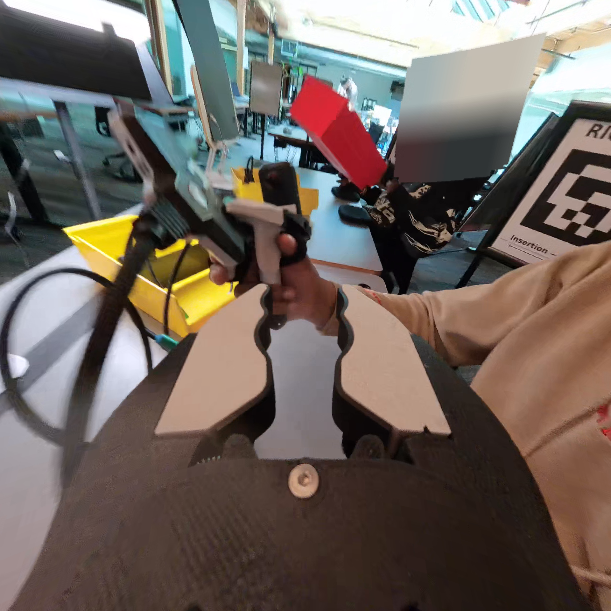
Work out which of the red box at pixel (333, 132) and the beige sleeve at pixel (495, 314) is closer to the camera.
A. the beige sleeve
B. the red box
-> A
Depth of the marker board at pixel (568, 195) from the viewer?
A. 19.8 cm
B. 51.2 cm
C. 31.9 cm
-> B
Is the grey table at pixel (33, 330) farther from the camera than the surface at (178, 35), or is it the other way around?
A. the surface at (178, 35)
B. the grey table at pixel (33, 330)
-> A
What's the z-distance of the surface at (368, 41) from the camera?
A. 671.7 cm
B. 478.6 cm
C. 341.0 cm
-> B
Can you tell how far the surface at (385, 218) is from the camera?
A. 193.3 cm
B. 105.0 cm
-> B
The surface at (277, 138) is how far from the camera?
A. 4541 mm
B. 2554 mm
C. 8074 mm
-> B
